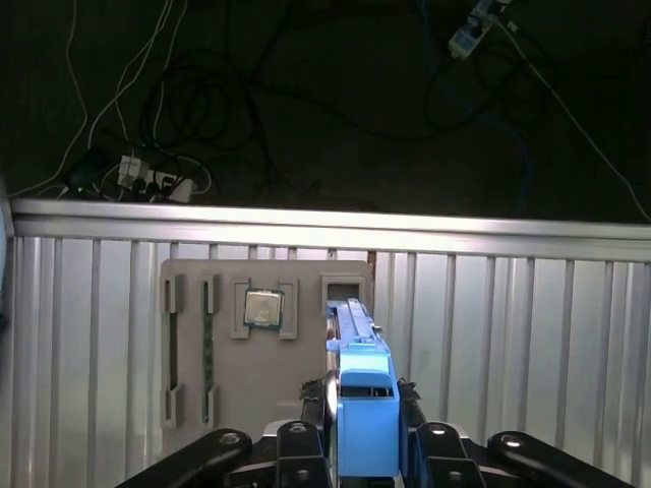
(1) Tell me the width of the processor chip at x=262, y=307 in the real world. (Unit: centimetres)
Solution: 3.4 centimetres.
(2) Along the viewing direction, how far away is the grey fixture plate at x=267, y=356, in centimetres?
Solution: 39.4 centimetres.
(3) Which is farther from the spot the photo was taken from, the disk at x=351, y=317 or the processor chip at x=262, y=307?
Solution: The processor chip.
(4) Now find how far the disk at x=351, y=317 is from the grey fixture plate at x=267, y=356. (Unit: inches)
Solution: 8.6 inches.
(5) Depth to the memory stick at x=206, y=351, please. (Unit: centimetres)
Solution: 37.8 centimetres.
